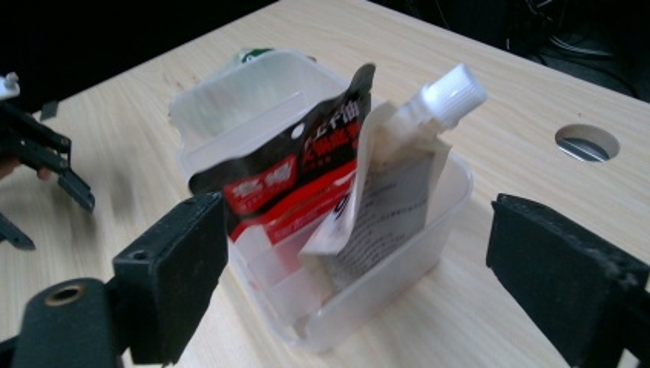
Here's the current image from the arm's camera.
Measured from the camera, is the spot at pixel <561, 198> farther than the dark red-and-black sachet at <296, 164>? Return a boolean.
true
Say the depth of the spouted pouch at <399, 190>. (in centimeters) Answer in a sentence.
In camera coordinates, the spouted pouch at <399, 190> has a depth of 17.2 centimetres.
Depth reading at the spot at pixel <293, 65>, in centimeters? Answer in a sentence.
Looking through the camera, the spot at pixel <293, 65> is about 31.2 centimetres away.
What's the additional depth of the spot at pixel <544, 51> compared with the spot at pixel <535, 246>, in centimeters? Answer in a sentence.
How much farther the spot at pixel <544, 51> is than the spot at pixel <535, 246> from the camera: 137.6 centimetres.
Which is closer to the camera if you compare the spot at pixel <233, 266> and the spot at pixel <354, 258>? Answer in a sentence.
In the depth comparison of the spot at pixel <233, 266> and the spot at pixel <354, 258>, the closer one is the spot at pixel <354, 258>.
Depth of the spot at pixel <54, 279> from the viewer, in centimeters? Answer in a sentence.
The camera is separated from the spot at pixel <54, 279> by 30.1 centimetres.
